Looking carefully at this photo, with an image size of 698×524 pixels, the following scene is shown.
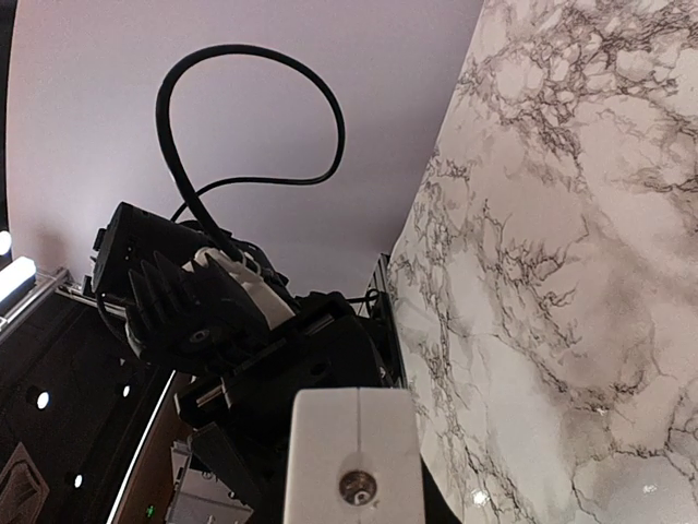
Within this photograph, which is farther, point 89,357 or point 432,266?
point 89,357

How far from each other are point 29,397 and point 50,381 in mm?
365

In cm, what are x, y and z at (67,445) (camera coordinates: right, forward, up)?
(-301.8, 302.7, -205.5)

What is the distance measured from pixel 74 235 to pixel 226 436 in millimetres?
800

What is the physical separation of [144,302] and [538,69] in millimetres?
360

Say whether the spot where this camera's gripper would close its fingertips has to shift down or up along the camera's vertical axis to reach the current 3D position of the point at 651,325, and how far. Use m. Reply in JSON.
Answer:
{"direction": "up", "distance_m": 0.020}

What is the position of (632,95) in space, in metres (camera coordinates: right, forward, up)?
(0.180, 0.168, 0.101)

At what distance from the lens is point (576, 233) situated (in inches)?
8.24

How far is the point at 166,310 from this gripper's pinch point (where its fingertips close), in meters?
0.06

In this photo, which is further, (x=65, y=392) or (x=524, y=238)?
(x=65, y=392)

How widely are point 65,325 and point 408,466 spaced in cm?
469.4

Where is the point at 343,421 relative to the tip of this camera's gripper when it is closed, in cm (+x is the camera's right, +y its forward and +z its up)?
(-0.2, -2.2, 1.8)

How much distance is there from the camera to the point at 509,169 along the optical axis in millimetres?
314

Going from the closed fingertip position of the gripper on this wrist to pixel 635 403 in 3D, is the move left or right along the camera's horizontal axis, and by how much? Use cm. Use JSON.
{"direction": "right", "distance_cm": 13.7}

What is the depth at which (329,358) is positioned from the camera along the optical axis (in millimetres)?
156

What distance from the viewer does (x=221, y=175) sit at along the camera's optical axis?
650 mm

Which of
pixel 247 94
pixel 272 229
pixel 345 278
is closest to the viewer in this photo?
pixel 247 94

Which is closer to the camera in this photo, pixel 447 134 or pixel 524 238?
pixel 524 238

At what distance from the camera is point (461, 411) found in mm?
288

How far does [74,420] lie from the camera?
3.26 m

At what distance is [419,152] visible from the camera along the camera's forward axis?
0.63 meters

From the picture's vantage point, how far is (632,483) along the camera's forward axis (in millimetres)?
113

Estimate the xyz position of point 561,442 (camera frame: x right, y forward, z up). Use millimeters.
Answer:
(125, 170, -103)

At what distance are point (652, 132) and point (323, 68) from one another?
0.52 metres

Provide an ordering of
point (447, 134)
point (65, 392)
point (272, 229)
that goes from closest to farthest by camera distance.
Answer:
point (447, 134), point (272, 229), point (65, 392)

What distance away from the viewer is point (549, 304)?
22.1 cm

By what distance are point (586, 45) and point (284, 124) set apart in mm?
491
